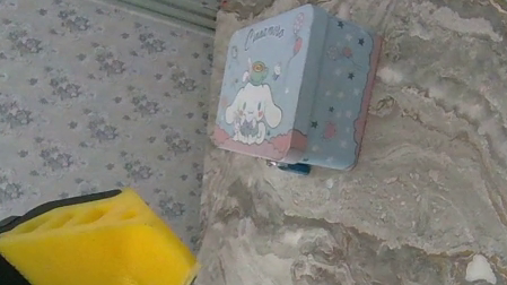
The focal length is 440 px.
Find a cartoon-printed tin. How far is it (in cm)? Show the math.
Pixel: (299, 71)
Edges: (282, 162), (312, 5)
Size in pixels = sqrt((312 - 282)**2 + (162 - 5)**2) = 160 px
True size ~ 12.6 cm
Depth = focal length * true size / size in pixels = 440 * 12.6 / 160 = 34.6 cm
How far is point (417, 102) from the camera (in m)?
0.342
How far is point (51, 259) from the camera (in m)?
0.122
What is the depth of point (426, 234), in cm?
32.0
